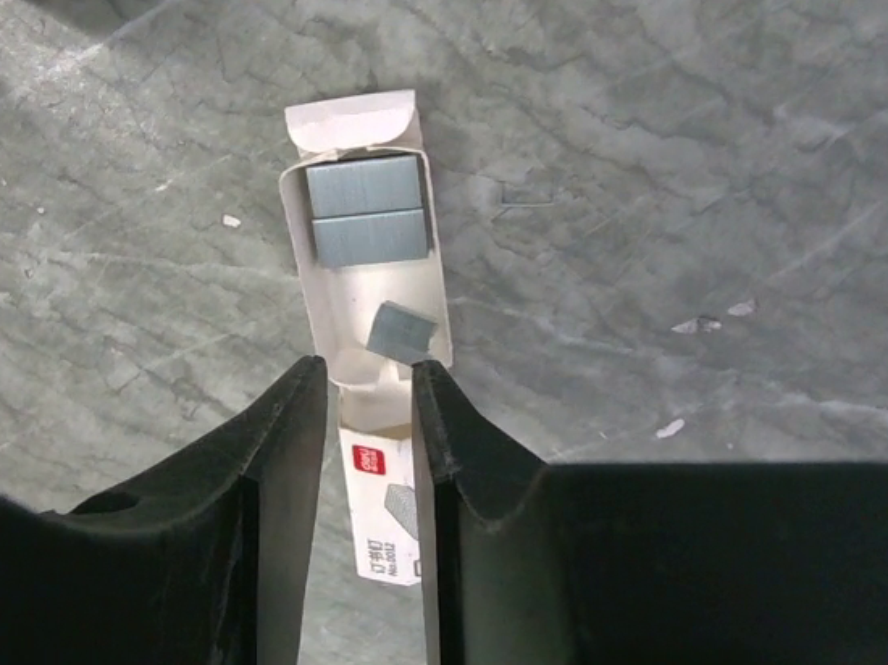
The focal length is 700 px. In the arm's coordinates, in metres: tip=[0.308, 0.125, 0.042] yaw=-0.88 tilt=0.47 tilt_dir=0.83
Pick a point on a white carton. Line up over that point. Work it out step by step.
White carton: at (356, 126)
Where the gripper would land: (380, 314)
Error right in the image ~ -0.005 m
Error up in the image ~ 0.048 m
Image right, in the arm's axes = (cos(yaw), sin(yaw)) = (cos(-0.88), sin(-0.88)) = (0.637, -0.771)
Image up, in the arm's axes = (-sin(yaw), cos(yaw)) = (0.771, 0.637)
Move = error right * image right + error up * image up = -0.005 * (0.637, -0.771) + 0.048 * (0.771, 0.637) = (0.034, 0.034) m
Goal = tip + move = (0.308, 0.125) + (0.034, 0.034) = (0.342, 0.159) m
Distance to move = sqrt(0.034**2 + 0.034**2) = 0.048 m
Lined up before the move (within 0.02 m)? 0.048 >= 0.02, so no
